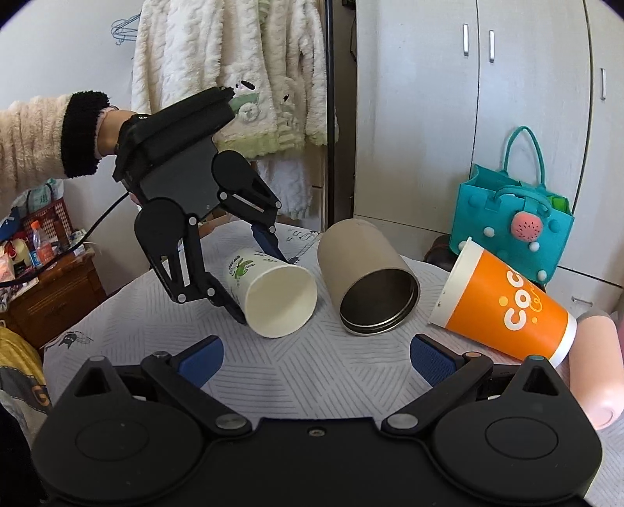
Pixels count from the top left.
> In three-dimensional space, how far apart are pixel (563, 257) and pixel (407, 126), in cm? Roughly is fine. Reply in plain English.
Around 62 cm, point to point.
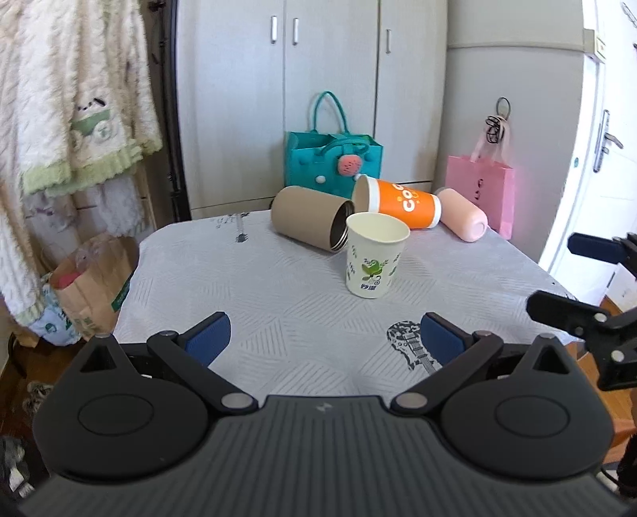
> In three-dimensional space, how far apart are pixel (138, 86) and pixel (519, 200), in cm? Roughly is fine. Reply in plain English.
Around 124 cm, point to point.
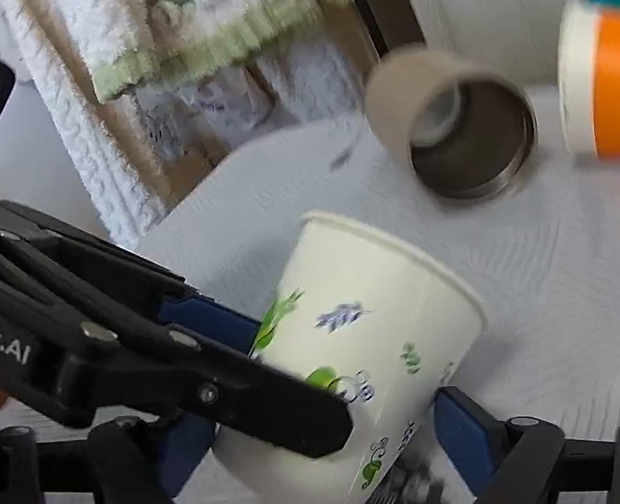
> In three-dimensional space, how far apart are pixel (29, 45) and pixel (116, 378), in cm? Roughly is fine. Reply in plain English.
Around 92 cm, point to point.
